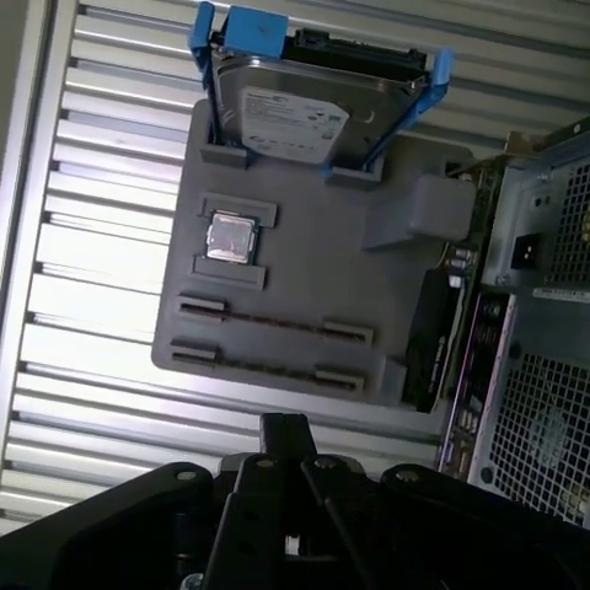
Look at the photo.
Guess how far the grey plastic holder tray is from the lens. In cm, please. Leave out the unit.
36.8

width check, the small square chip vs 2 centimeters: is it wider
Yes.

